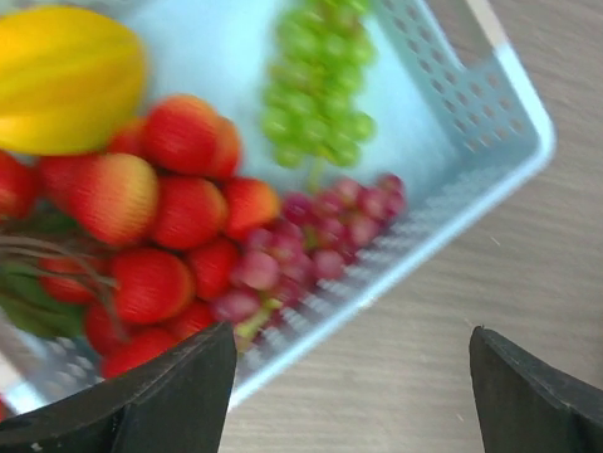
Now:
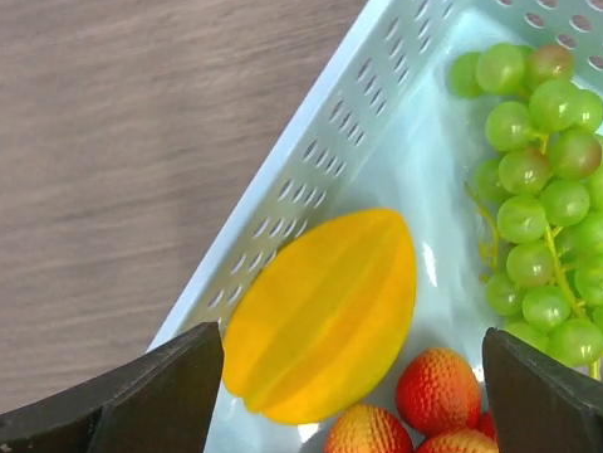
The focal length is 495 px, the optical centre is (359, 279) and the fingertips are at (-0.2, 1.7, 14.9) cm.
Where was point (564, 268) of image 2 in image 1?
[320, 87]
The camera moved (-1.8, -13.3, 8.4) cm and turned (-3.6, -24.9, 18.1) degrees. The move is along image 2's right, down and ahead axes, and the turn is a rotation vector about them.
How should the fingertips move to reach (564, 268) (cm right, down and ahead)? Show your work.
Match in image 1: (320, 87)
Lens distortion: small
With the camera's turn undone = (320, 87) rotated by (3.6, 24.9, -18.1) degrees = (472, 31)
Shift in y = 31 - 268 = -237 px
Pixels from centre = 31 - 279 = -248 px
Depth = (focal length * move down - pixels from centre * move ahead) / shift = (495 * (-13.3) - (-248) * 8.4) / (-237) = (-6583.5 - (-2083.2)) / (-237) = -4500.3 / (-237) = 19.0 cm
Right of the camera = (x - centre x) * depth / focal length = (564 - 359) * 19.0 / 495 = 7.9 cm
Down from the camera = (y - centre y) * depth / focal length = (268 - 279) * 19.0 / 495 = -0.4 cm
From the fingertips = (right, down, depth) - fingertips = (7.9, -0.4, 19.0) - (-0.2, 1.7, 14.9) = (8.1, -2.1, 4.1) cm
Is that point where the fingertips would close? no
